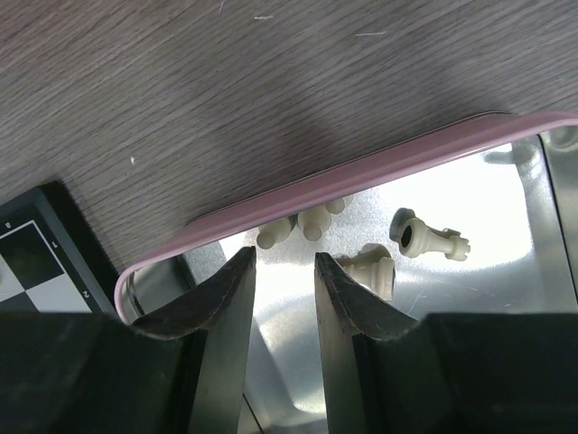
Say the depth of point 98,165.
A. 6 centimetres
B. 19 centimetres
C. 33 centimetres
D. 11 centimetres
=> B. 19 centimetres
how far is it point 57,51 to point 102,282
A. 12 centimetres
B. 19 centimetres
=> A. 12 centimetres
Point 102,282 or point 268,67: which one is farther away from the camera?
A. point 102,282
B. point 268,67
=> A. point 102,282
